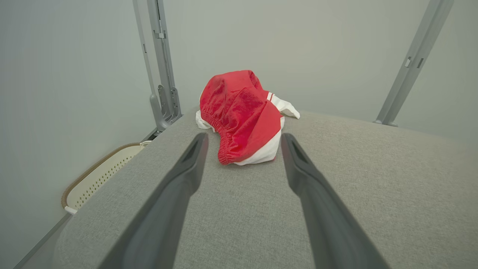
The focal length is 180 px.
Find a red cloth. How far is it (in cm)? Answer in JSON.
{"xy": [238, 110], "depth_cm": 32.0}
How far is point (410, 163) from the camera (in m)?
0.320
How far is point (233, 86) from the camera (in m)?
0.327
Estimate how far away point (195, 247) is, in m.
0.204
